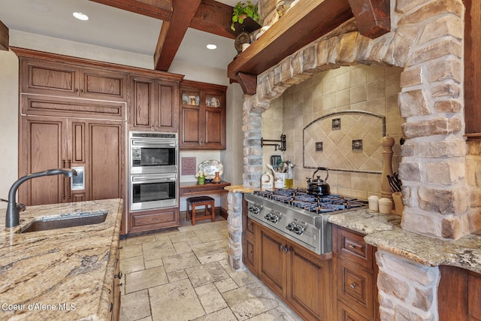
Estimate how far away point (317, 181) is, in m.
2.100
